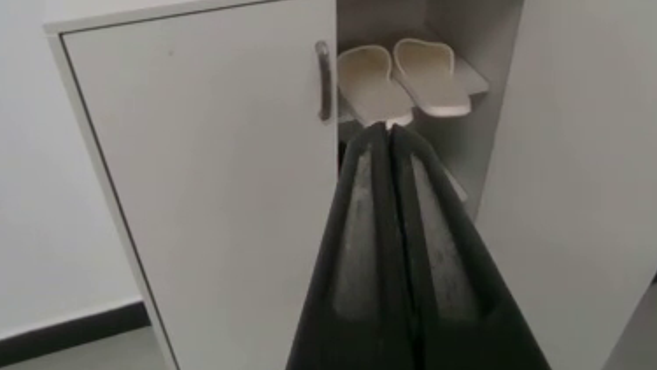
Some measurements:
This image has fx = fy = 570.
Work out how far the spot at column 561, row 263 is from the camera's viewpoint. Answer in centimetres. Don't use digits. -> Seventy-six centimetres.
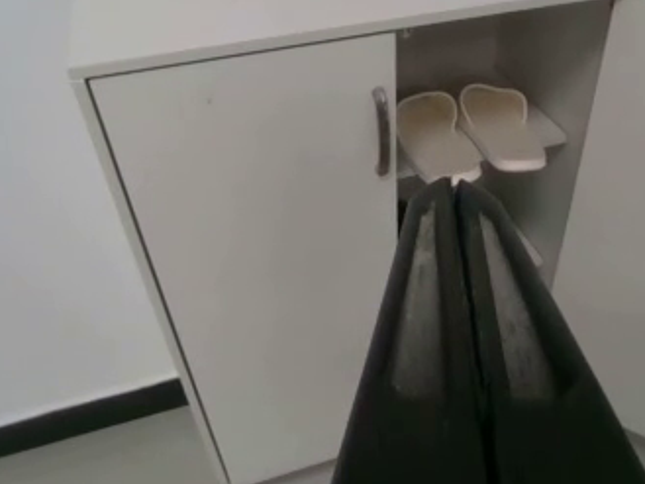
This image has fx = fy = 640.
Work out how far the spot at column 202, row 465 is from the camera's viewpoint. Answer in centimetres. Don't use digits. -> One hundred five centimetres.
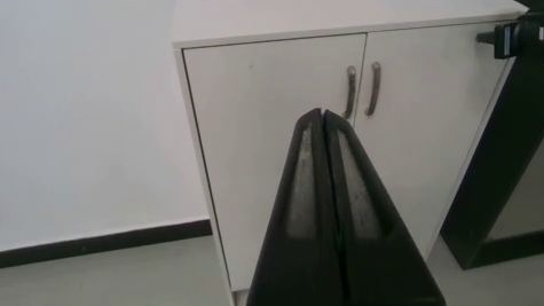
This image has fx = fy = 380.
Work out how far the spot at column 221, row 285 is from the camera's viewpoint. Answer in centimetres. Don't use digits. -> One hundred two centimetres.
